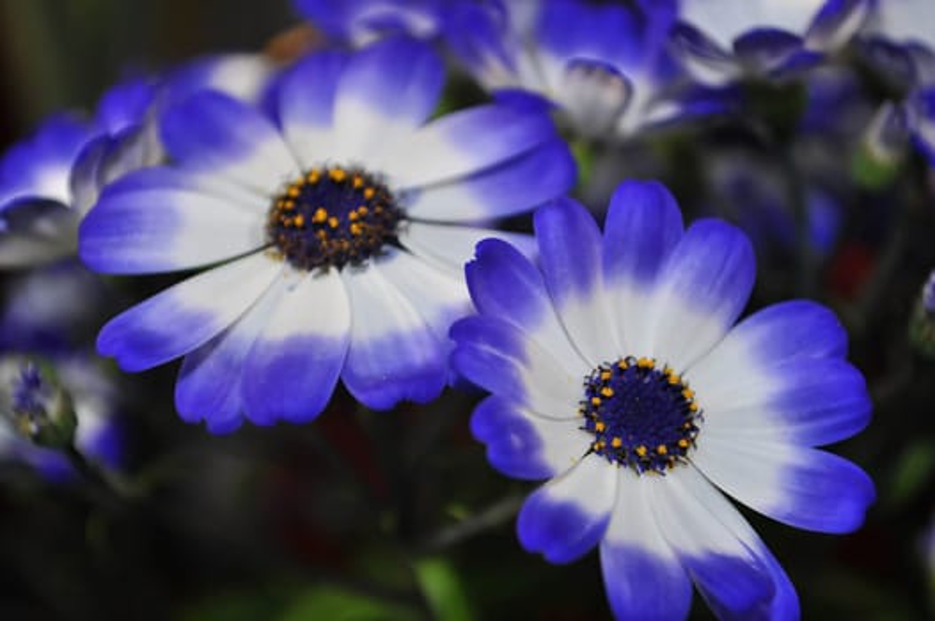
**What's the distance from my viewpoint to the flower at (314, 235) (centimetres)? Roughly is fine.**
16 cm.

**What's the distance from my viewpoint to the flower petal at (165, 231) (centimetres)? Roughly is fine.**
16 cm.

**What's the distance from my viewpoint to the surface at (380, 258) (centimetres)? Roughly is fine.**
16 cm.

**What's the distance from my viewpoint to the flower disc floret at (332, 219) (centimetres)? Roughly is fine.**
16 cm.

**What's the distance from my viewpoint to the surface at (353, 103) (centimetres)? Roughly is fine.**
17 cm.

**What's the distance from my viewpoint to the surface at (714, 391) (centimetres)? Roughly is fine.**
15 cm.

